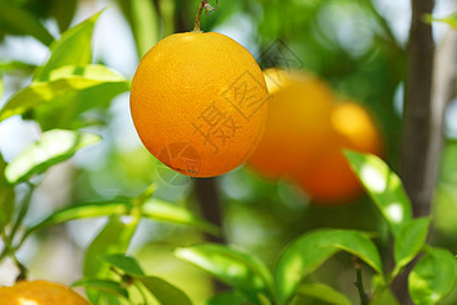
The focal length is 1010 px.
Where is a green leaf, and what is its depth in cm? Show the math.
Position in the image: (63, 87)
Edges: (0, 110), (119, 74)
Span in pixels = sqrt((119 - 0)^2 + (110 - 74)^2) = 124 px
Real span: about 7.5 cm
Distance from the camera = focal length * real span / span in pixels = 1010 * 7.5 / 124 = 61.1 cm
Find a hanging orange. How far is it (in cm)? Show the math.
Position in the image: (199, 103)
Edges: (178, 33), (220, 173)
Span in pixels = sqrt((220 - 178)^2 + (173 - 33)^2) = 146 px
Real span: about 7.4 cm
Distance from the camera = focal length * real span / span in pixels = 1010 * 7.4 / 146 = 51.2 cm
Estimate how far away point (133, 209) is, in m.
0.641
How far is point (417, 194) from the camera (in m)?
0.746
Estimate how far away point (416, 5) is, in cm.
68.1
